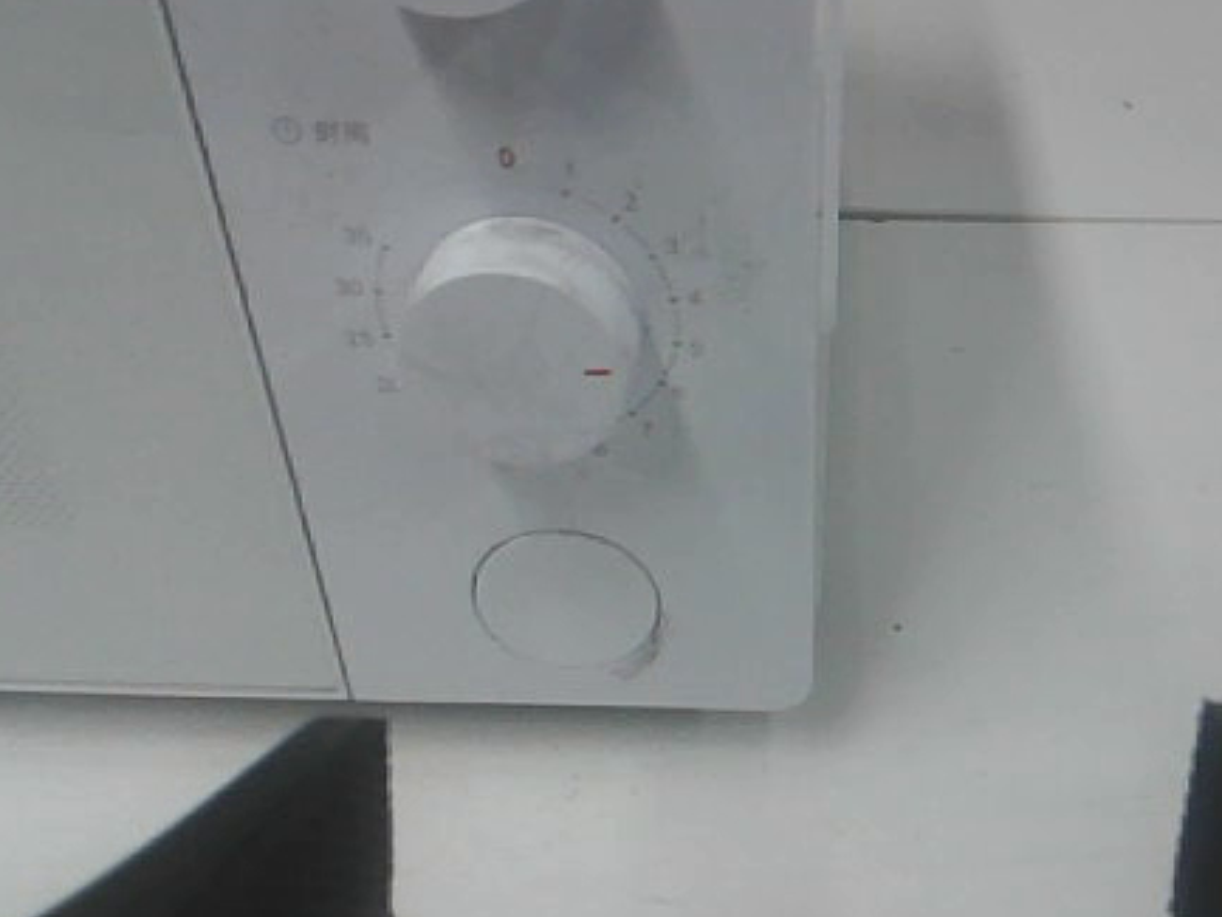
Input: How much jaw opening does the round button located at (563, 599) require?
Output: 35mm
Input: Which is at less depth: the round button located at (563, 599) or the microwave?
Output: the microwave
